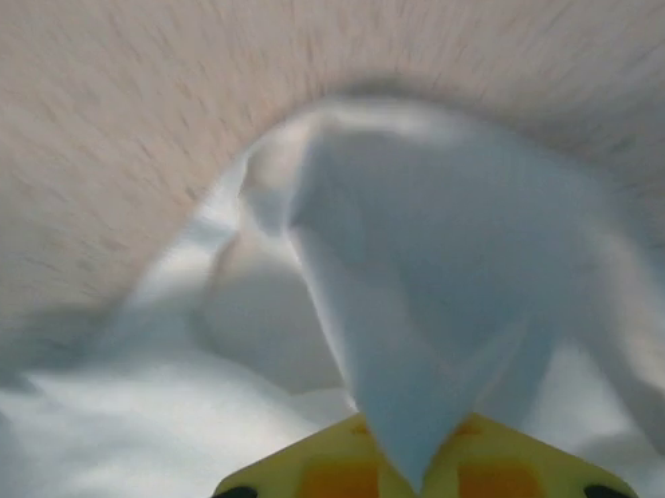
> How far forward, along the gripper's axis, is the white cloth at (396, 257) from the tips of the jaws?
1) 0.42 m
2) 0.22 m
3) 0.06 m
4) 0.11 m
4
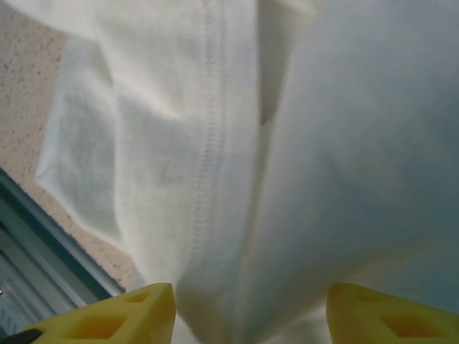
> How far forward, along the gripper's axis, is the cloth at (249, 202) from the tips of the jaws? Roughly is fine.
0.02 m
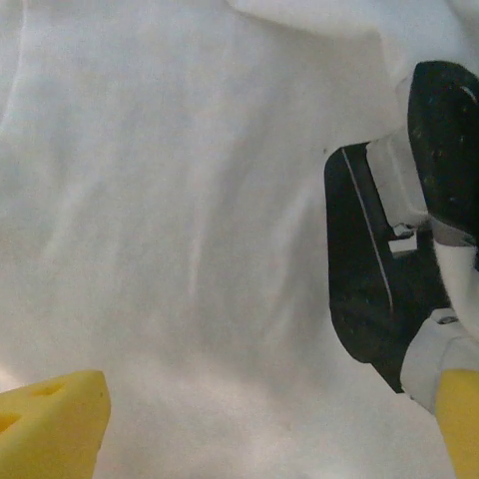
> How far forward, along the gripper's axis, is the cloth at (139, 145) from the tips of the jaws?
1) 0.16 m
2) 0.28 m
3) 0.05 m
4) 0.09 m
3
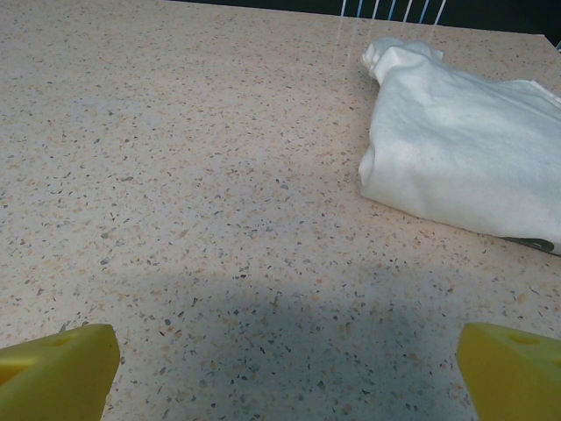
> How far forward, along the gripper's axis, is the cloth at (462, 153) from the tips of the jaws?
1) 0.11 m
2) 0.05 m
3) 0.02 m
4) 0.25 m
1
